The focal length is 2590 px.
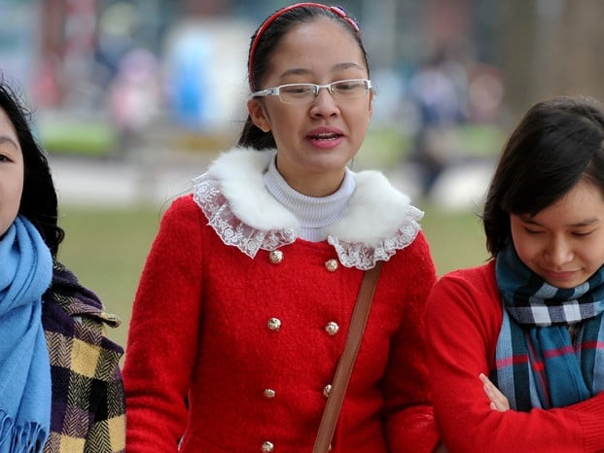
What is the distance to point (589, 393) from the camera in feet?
17.3

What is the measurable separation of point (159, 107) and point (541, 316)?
116 ft

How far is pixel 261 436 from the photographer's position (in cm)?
574

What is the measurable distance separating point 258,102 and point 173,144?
79.0ft

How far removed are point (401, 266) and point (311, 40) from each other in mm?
570

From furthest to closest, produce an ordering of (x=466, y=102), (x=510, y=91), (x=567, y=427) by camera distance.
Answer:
1. (x=466, y=102)
2. (x=510, y=91)
3. (x=567, y=427)

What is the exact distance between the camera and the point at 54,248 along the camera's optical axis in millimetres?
5669

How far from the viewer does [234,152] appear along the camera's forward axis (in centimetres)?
603

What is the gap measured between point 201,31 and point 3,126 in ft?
126

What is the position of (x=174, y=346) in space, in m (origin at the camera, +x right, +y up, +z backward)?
(-0.28, -0.26, -5.71)

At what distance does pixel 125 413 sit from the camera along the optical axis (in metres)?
5.57

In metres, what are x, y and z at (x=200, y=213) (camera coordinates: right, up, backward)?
(-0.23, 0.03, -5.84)

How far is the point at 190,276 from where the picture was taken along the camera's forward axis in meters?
5.74

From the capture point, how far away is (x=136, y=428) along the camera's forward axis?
18.4 ft

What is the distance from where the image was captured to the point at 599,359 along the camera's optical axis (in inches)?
208

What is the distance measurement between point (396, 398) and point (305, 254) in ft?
1.41

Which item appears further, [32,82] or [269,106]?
[32,82]

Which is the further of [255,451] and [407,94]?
[407,94]

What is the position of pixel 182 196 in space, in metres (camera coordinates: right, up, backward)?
(-0.28, 0.07, -5.97)

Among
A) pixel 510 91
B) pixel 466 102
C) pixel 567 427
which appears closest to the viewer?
pixel 567 427

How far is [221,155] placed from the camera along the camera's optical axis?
239 inches

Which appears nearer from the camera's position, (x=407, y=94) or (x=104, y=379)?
(x=104, y=379)

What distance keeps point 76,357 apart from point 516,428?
924 millimetres
